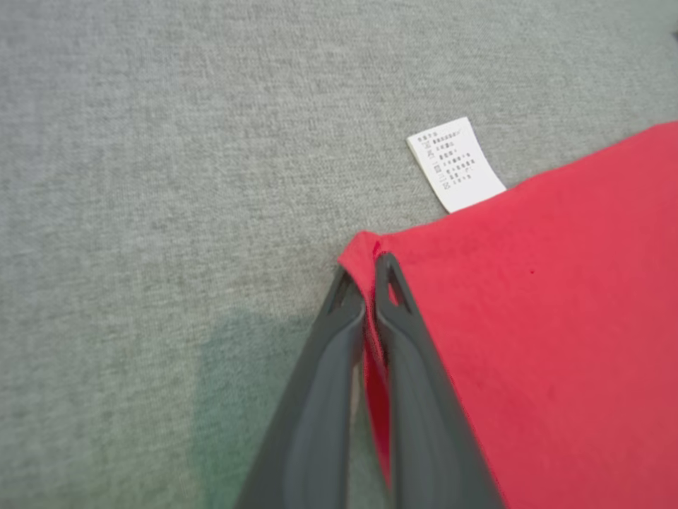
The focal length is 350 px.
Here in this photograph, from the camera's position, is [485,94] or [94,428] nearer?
[94,428]

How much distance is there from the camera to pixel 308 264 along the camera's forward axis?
9.9 cm

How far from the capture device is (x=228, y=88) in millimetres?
109

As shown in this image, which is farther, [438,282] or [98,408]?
[438,282]

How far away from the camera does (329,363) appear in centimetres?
6.8

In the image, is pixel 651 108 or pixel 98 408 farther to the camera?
pixel 651 108

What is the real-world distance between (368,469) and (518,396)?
0.049 m

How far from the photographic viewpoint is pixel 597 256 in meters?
0.122

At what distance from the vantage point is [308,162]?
108mm

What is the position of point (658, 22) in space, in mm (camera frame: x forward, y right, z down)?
(192, 202, -147)

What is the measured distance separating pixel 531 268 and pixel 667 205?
0.084 meters

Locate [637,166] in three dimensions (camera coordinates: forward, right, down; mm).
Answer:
(141, 132, -39)

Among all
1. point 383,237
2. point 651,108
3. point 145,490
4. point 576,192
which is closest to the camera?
point 145,490

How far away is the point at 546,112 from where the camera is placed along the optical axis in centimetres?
13.8

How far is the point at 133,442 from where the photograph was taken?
8.1cm

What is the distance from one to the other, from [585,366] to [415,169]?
0.283 ft

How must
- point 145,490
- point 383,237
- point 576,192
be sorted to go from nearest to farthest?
point 145,490, point 383,237, point 576,192

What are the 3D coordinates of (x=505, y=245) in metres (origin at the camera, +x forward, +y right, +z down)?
(0.116, 0.058, -0.003)

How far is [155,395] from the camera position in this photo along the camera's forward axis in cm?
8.4

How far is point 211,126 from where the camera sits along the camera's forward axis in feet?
0.342

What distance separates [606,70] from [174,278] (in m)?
0.212

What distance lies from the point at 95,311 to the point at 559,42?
0.216 metres

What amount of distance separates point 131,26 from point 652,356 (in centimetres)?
21.0
